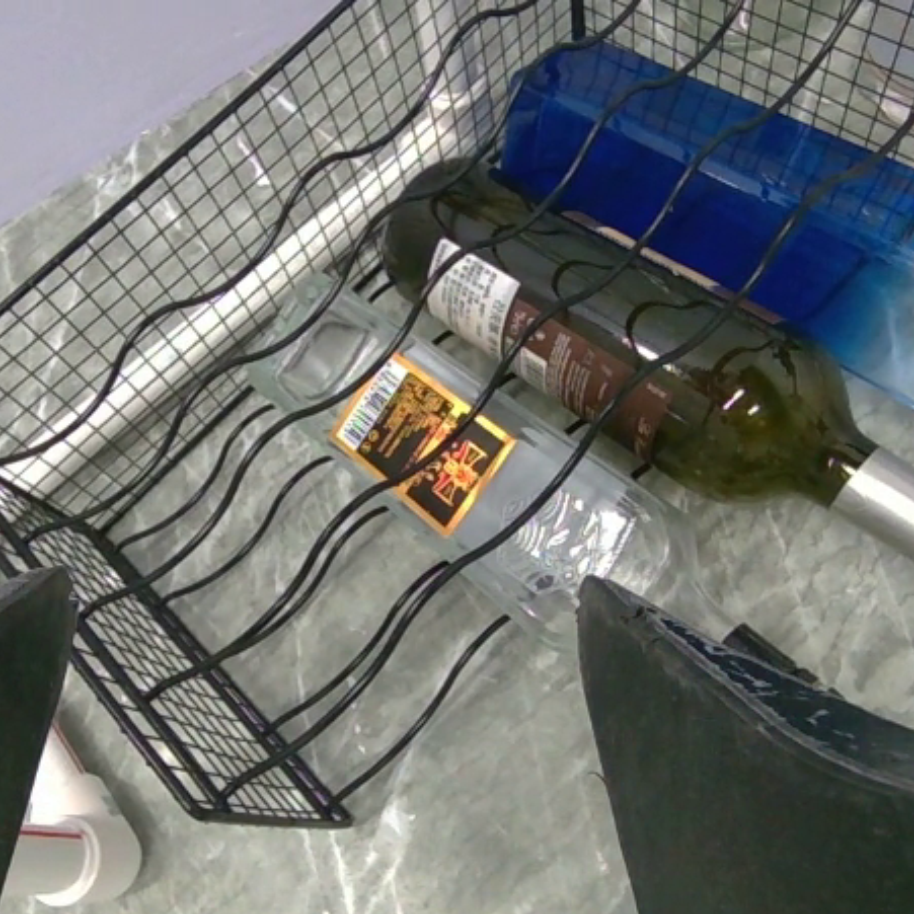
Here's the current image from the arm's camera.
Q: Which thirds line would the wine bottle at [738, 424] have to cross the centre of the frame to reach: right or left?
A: Left
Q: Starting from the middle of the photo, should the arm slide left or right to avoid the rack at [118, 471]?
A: Right
